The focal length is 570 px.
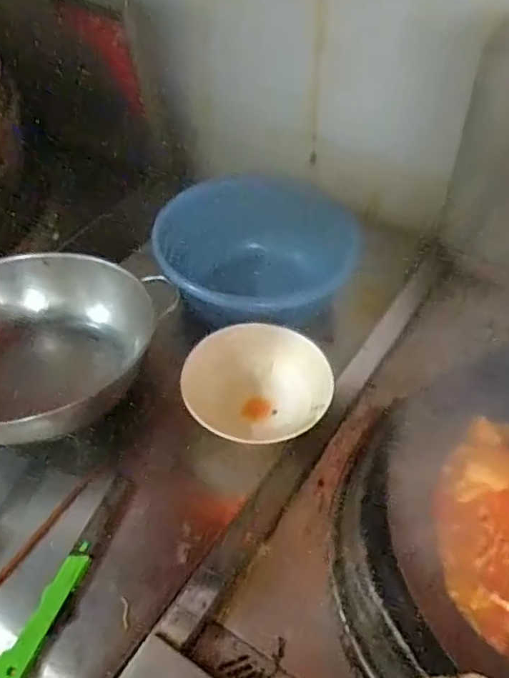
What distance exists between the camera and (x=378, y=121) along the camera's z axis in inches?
49.12

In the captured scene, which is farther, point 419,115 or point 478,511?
point 419,115

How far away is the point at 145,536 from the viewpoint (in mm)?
730

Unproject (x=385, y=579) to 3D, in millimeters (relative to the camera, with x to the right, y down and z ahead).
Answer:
(156, 288, 661)

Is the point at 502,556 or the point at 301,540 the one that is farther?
the point at 301,540

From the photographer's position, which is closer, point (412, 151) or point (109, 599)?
point (109, 599)

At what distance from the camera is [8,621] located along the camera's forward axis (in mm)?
720

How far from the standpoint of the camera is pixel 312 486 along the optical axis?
0.823 m

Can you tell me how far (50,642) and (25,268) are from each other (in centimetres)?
54.3

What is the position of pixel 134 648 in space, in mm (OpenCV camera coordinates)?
(-144, 370, 655)

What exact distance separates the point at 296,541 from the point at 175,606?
184 millimetres

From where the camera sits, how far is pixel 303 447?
82.7 centimetres

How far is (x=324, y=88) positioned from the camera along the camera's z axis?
118.2 cm

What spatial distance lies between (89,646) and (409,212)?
108.7 cm

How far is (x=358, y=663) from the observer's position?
67.2 centimetres

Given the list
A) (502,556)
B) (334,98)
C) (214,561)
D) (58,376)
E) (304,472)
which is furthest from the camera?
(334,98)

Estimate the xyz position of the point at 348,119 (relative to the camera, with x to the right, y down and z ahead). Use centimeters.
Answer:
(19.5, -45.1, 122.6)

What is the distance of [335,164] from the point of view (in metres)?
1.284

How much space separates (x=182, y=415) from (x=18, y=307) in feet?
1.083

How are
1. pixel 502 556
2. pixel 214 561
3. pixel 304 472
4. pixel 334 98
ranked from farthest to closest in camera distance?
pixel 334 98
pixel 304 472
pixel 214 561
pixel 502 556

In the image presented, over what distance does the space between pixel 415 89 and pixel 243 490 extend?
36.21 inches

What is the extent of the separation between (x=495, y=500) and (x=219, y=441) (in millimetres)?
359

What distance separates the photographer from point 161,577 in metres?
0.704
